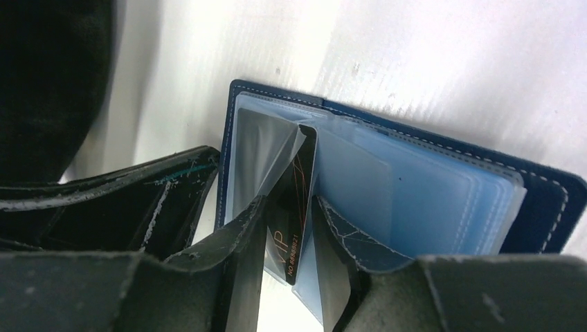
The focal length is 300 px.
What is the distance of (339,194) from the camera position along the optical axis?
13.1 centimetres

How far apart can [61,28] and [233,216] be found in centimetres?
16.7

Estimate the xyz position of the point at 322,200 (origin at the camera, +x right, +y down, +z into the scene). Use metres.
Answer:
(0.013, 0.014, 0.131)

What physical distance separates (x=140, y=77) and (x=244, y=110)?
0.114 m

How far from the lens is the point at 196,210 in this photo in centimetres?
16.9

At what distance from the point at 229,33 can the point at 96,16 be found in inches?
4.43

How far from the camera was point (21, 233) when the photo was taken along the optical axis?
4.50 inches

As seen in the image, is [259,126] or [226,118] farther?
[226,118]

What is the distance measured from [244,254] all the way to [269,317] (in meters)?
0.126

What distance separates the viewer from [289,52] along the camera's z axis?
0.150m

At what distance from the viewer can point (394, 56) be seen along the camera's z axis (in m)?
0.122

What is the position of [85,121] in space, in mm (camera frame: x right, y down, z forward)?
(-171, -38, 246)

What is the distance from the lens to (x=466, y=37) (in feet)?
0.353

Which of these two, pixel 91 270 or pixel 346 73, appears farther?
pixel 346 73

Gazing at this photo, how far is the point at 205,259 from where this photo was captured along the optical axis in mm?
72

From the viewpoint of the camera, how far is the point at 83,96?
23.1cm

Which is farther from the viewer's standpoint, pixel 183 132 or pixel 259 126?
pixel 183 132

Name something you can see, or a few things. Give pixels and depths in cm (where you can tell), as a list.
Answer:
- dark credit card (299, 173): 13.8 cm
- clear sleeve (255, 152)
